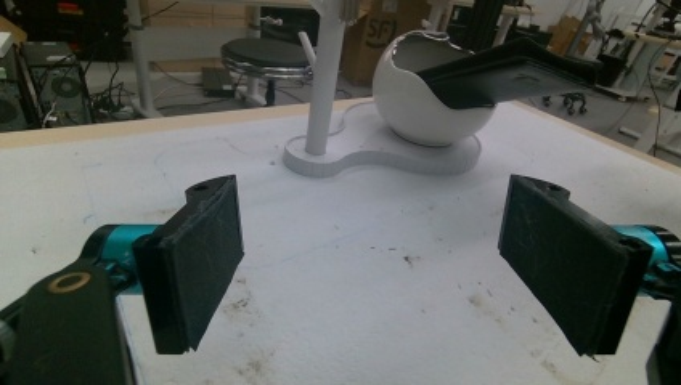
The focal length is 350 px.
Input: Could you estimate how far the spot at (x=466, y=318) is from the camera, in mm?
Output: The spot at (x=466, y=318) sits about 216mm away.
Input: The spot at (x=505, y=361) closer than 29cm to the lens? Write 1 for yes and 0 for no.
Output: 1
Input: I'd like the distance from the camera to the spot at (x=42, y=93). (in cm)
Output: About 127.1cm.
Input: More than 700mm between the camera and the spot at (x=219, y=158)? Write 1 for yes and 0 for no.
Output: 0
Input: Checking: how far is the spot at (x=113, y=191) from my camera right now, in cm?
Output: Approximately 26.0cm.
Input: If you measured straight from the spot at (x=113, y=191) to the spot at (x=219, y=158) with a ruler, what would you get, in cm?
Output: Best guess: 9.2cm.
